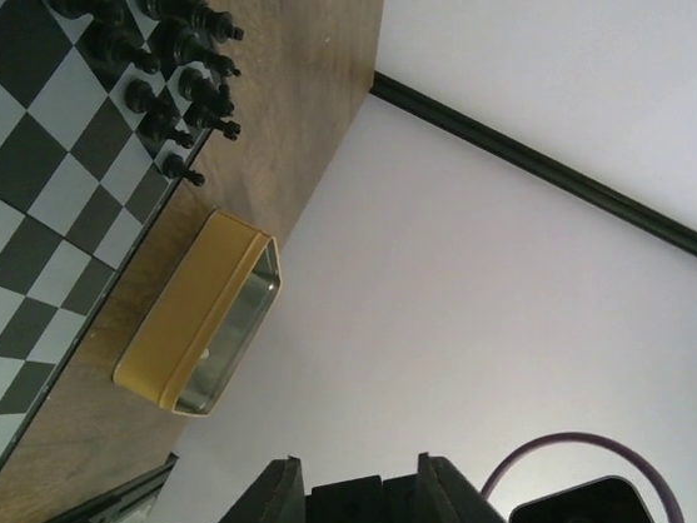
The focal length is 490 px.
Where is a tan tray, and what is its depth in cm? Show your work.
Position in the image: (183, 355)
Endpoints: (156, 402), (254, 228)
Size in pixels = √((254 − 156)² + (402 − 228)²) = 200 px
Real size ≈ 17.3 cm
Depth = focal length × real size ÷ size in pixels = 490 × 17.3 ÷ 200 = 42.4 cm
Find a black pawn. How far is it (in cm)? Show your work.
Position in the image: (174, 168)
Endpoints: (163, 162), (204, 182)
Size in pixels = √((204 − 163)² + (182 − 162)²) = 46 px
Real size ≈ 2.6 cm
Depth = focal length × real size ÷ size in pixels = 490 × 2.6 ÷ 46 = 27.7 cm
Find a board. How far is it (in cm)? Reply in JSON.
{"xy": [60, 187], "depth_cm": 21.8}
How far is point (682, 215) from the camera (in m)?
0.844
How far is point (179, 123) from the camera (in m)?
0.290
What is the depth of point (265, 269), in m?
0.584
